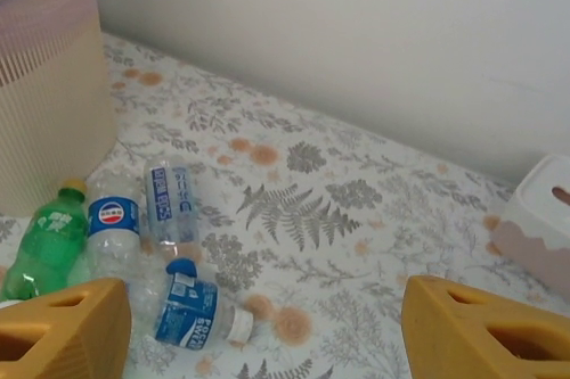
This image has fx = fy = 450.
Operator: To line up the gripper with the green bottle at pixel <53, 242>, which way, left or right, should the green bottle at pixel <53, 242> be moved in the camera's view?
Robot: right
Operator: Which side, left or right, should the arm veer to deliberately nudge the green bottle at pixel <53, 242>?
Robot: left
